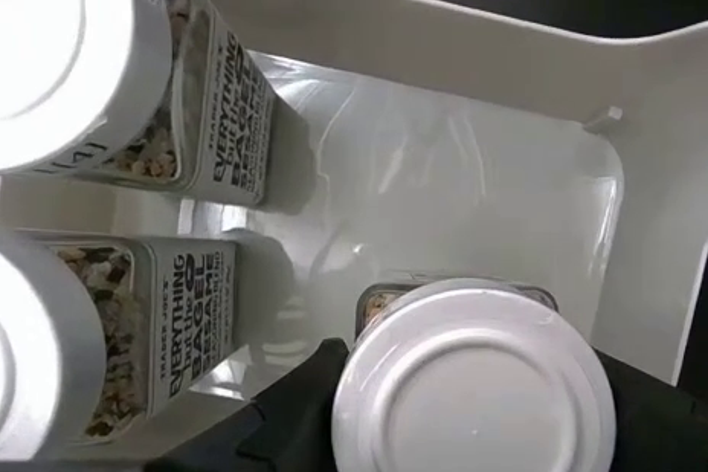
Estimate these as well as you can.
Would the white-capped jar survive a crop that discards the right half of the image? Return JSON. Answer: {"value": "no"}
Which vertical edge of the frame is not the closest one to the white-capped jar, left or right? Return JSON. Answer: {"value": "left"}
